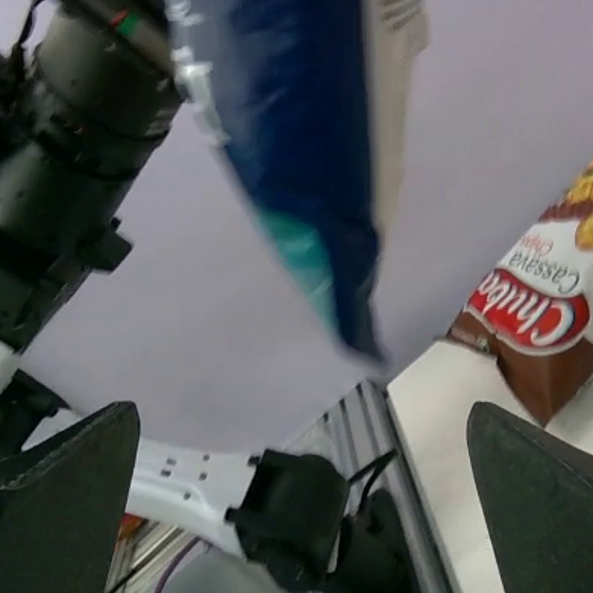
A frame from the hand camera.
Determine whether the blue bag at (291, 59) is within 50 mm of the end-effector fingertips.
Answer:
no
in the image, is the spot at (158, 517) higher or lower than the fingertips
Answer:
lower
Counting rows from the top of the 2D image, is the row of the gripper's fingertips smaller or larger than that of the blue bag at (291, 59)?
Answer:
larger
